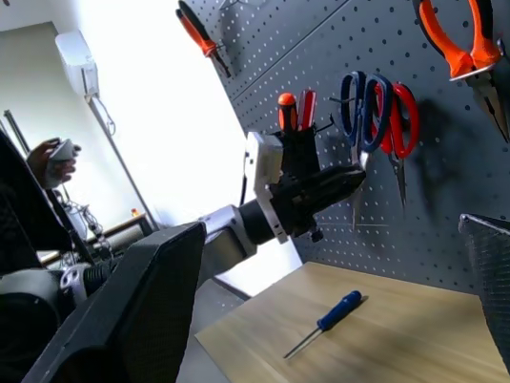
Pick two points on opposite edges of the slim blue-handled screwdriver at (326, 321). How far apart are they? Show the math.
True size ≈ 14.9 cm
Opposite edges: (284, 357), (360, 293)
Size in pixels = √((360 − 284)² + (357 − 293)²) = 99 px
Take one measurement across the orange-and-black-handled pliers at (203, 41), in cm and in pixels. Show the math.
True size ≈ 16.5 cm
Opposite edges: (178, 4), (228, 76)
Size in pixels = √((228 − 178)² + (76 − 4)²) = 88 px
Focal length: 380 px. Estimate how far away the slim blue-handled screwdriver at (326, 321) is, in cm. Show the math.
Distance from the camera = focal length × true size / size in pixels = 380 × 14.9 / 99 = 57.2 cm
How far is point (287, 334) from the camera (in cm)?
59.7
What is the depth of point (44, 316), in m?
0.33
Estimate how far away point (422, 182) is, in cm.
44.8
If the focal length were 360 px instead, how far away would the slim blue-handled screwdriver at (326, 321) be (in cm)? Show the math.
Distance from the camera = focal length × true size / size in pixels = 360 × 14.9 / 99 = 54.2 cm
